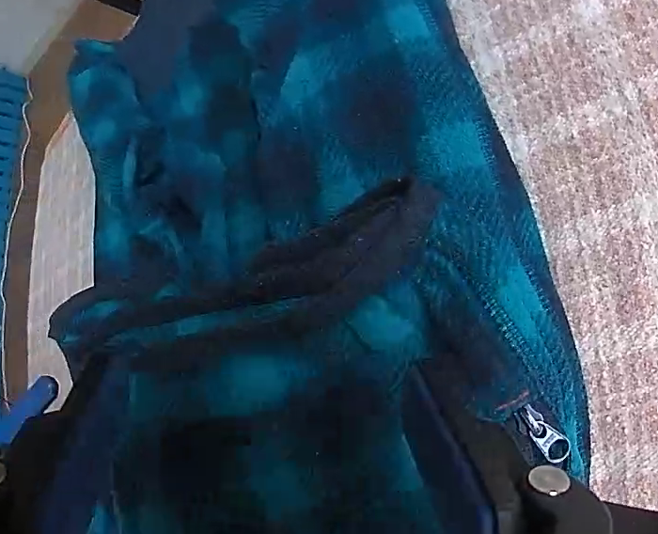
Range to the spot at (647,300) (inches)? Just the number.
6.5

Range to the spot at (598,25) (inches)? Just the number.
7.3

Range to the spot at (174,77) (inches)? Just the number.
14.9

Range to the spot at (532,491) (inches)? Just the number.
3.0

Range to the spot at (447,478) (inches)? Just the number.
3.5

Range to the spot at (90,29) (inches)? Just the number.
58.3

